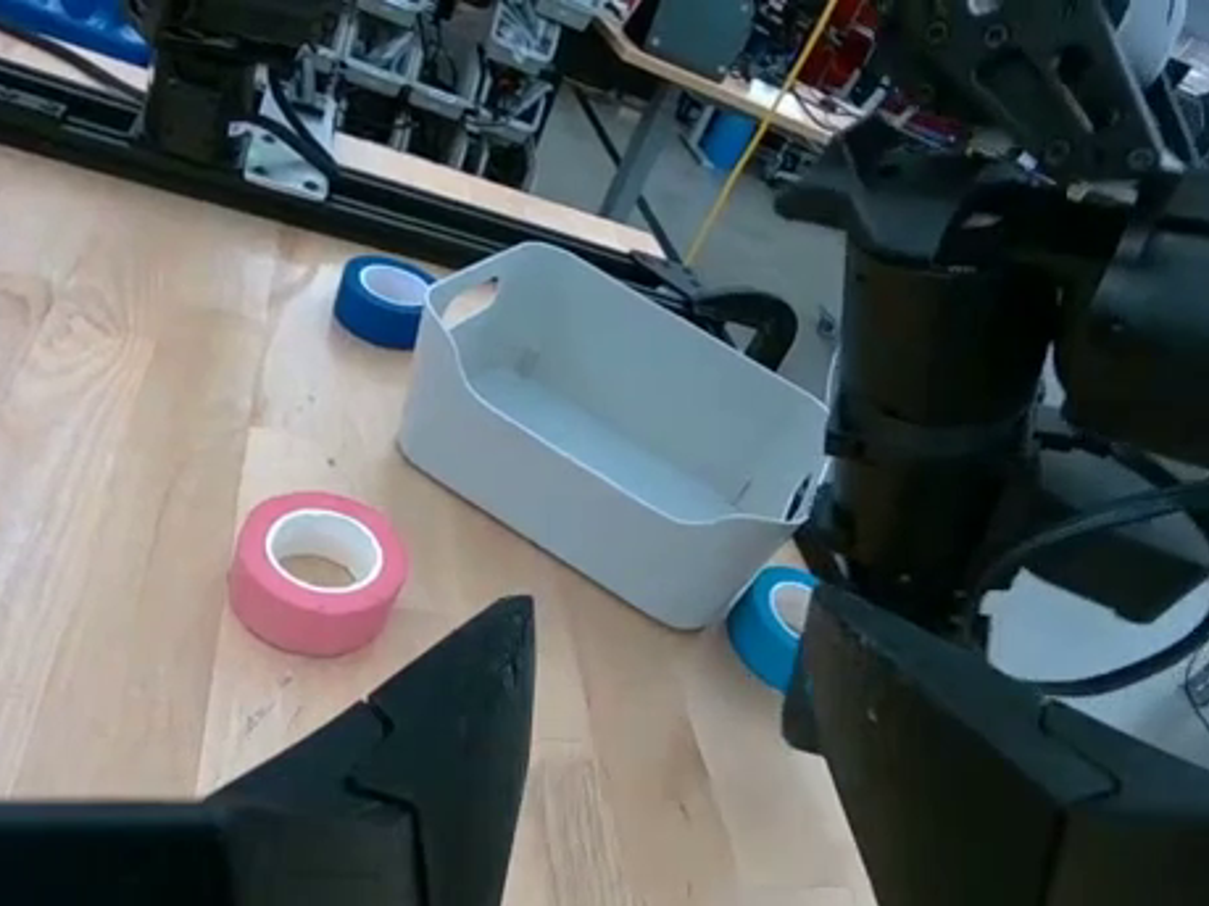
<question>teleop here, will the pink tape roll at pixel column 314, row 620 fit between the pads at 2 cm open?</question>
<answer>no</answer>
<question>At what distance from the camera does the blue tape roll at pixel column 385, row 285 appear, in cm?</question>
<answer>~48.1 cm</answer>
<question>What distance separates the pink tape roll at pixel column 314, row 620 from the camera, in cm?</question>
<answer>~29.8 cm</answer>
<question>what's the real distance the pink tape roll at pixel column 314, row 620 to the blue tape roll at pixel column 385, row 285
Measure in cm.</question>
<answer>~24.4 cm</answer>
